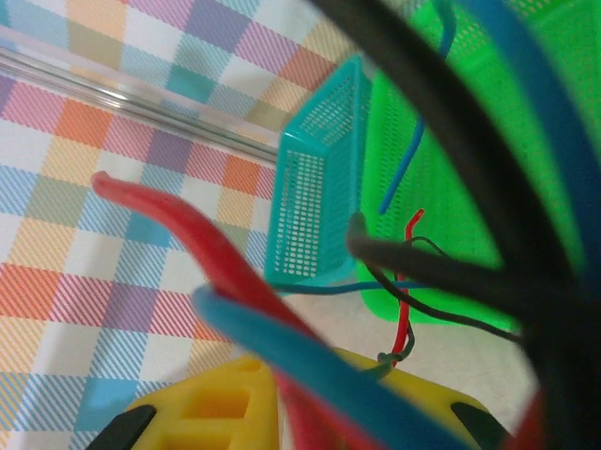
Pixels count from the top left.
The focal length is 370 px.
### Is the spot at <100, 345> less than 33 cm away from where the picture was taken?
No

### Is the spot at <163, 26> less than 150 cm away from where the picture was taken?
Yes

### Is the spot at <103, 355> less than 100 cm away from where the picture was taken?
Yes

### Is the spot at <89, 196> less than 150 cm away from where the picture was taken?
Yes

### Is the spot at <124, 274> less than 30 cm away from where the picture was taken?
No

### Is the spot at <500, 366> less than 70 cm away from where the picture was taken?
Yes

